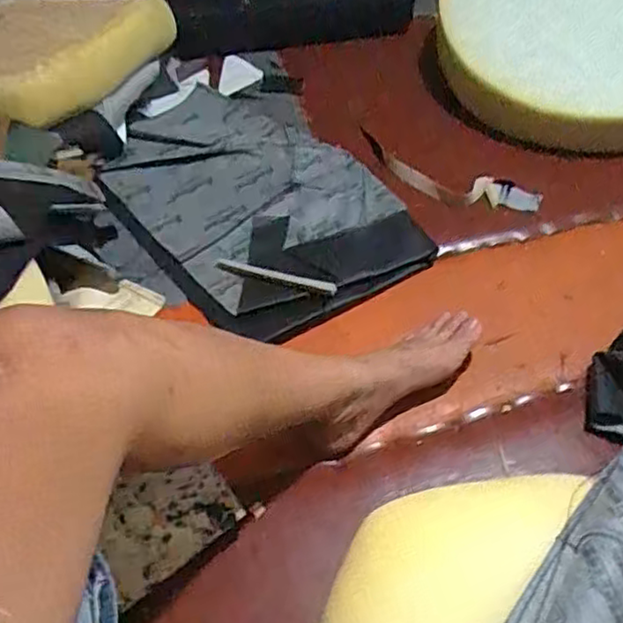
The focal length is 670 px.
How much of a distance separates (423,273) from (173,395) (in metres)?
0.49

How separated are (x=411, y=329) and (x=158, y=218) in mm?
425

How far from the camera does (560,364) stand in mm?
802

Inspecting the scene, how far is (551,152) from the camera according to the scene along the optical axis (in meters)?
1.01

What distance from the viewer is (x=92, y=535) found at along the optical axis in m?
0.42

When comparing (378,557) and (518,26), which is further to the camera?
(518,26)

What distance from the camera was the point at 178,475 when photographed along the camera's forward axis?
0.67 metres

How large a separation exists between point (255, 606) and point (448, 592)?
26.2cm

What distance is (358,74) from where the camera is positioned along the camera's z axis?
1.20m

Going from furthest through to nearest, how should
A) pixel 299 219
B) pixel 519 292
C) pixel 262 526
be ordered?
pixel 299 219 > pixel 519 292 > pixel 262 526

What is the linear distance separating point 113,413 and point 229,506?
0.920 ft

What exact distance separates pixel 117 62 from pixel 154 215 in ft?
0.82

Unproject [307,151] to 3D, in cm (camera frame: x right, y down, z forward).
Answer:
(-0.6, -24.5, 102.7)

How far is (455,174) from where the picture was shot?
3.439ft

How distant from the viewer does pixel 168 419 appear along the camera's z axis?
48.2cm

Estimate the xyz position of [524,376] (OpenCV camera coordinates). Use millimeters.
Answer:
(257, 79, 794)

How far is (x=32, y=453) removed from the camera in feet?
1.30

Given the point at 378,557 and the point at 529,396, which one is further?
the point at 529,396

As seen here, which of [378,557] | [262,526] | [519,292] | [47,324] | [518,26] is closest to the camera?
[47,324]

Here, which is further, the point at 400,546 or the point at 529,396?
the point at 529,396

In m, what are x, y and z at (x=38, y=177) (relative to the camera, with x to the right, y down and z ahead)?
(-0.383, -0.189, 0.970)

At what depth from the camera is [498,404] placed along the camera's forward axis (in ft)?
2.55

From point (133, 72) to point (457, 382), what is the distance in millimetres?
680
